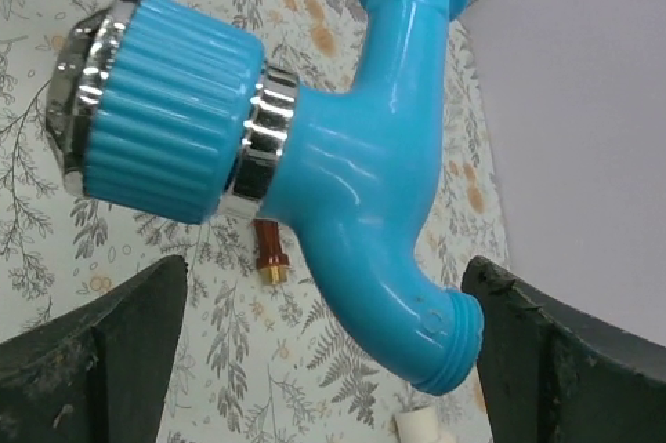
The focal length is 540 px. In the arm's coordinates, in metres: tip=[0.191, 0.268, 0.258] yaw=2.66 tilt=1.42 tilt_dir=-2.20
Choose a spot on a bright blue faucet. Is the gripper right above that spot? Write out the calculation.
Bright blue faucet: at (174, 124)
Where the gripper would land: (21, 381)
Gap right in the picture: about -0.066 m, ignoring height (the point only appears right of the landing spot because of the viewpoint)
Gap up in the picture: about -0.003 m
Picture right, in the arm's axes = (cos(yaw), sin(yaw)) = (cos(2.66), sin(2.66)) = (-0.886, 0.463)
Picture up, in the arm's axes = (-sin(yaw), cos(yaw)) = (-0.463, -0.886)
Move = gap right * picture right + gap up * picture up = -0.066 * (-0.886, 0.463) + (-0.003) * (-0.463, -0.886) = (0.060, -0.028) m
Goal = tip + move = (0.191, 0.268) + (0.060, -0.028) = (0.251, 0.240) m
Length of the move = sqrt(0.060^2 + (-0.028)^2) = 0.066 m
Lined up (within 0.02 m)? 0.066 >= 0.02, so no
